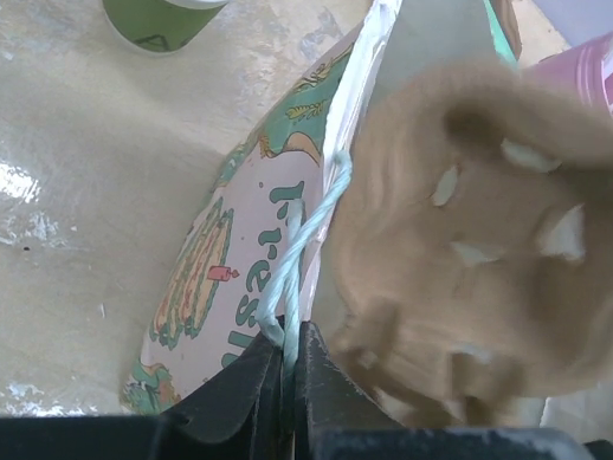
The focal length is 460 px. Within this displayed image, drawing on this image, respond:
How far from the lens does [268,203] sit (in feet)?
0.554

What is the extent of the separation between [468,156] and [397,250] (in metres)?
0.043

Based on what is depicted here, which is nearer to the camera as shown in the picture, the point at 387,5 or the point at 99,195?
the point at 387,5

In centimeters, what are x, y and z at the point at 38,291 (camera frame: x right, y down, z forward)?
(-17.4, 4.0, 30.0)

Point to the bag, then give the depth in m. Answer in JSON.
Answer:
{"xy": [218, 285], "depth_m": 0.190}

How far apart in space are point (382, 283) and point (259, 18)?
30.7cm

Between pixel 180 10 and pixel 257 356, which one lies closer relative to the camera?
pixel 257 356

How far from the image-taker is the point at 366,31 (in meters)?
0.132

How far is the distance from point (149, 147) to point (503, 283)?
0.267 metres

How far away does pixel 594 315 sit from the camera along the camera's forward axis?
15.7cm

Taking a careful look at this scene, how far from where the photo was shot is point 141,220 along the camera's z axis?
13.24 inches

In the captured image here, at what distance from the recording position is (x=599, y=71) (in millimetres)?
380

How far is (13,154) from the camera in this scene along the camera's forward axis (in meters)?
0.301

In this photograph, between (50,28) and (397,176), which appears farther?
(50,28)

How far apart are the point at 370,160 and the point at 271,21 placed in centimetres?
30.2

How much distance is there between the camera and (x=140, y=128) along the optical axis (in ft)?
1.123

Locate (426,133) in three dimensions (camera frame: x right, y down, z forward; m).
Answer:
(0.040, -0.032, 0.153)

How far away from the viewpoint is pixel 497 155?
161 mm
